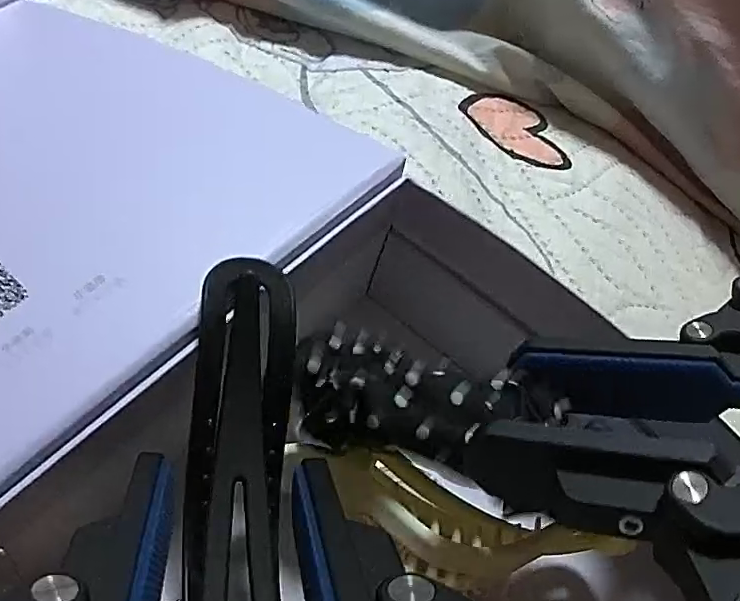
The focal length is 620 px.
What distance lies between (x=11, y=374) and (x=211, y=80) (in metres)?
0.121

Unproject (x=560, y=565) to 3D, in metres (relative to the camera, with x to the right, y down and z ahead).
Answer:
(0.063, 0.080, 0.173)

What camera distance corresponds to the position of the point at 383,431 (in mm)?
142

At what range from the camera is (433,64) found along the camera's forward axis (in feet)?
1.033

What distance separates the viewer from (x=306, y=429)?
0.511ft

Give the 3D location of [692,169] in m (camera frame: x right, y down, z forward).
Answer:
(0.194, -0.075, 0.322)

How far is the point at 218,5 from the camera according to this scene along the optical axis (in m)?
0.310

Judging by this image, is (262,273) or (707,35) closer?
(262,273)

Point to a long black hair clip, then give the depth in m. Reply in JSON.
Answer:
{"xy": [236, 399], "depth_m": 0.125}

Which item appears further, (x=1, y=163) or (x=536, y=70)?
(x=536, y=70)

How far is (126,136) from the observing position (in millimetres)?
166

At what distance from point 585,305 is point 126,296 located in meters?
0.119

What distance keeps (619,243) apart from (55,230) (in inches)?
9.25

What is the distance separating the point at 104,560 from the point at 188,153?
4.61 inches

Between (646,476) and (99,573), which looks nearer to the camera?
(99,573)

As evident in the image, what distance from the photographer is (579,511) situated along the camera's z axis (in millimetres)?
111

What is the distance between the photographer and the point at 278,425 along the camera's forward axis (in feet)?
0.427

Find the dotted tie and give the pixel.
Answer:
(378, 378)

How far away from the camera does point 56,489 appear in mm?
110
